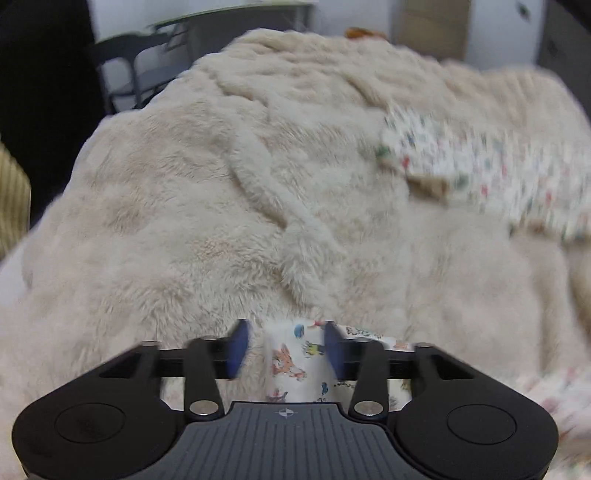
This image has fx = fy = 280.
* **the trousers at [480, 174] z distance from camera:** 0.269 m
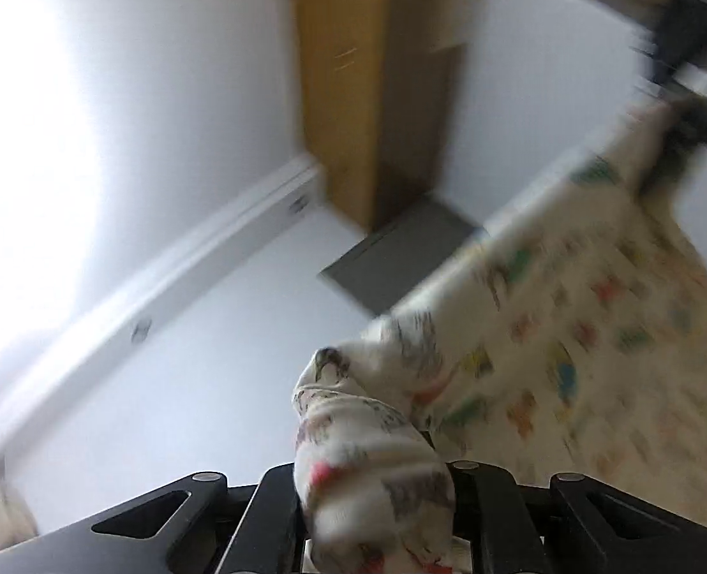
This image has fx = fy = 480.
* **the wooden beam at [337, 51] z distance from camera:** 1.766 m
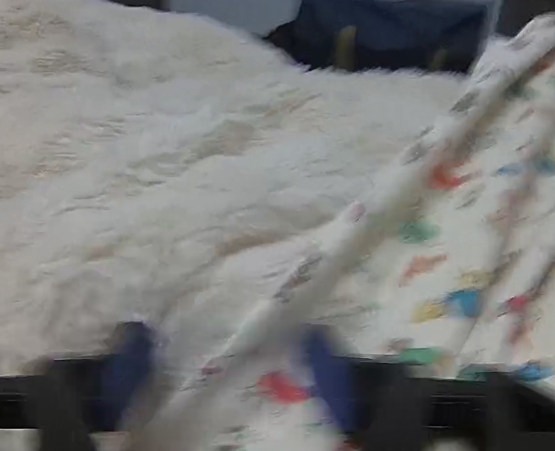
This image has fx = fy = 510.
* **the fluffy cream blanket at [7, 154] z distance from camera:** 0.256 m
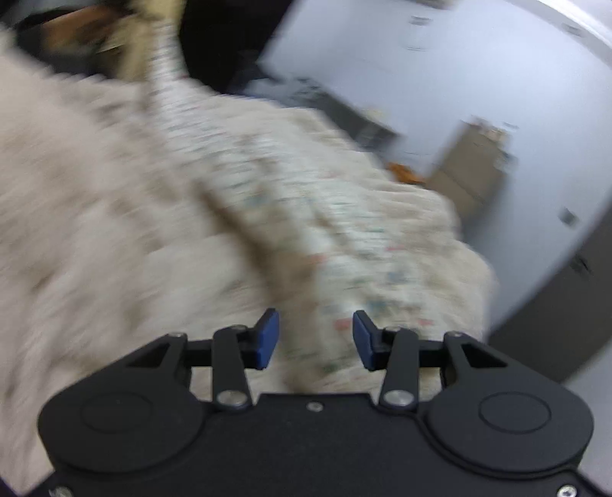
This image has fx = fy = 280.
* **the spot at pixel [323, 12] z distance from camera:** 1.944 m
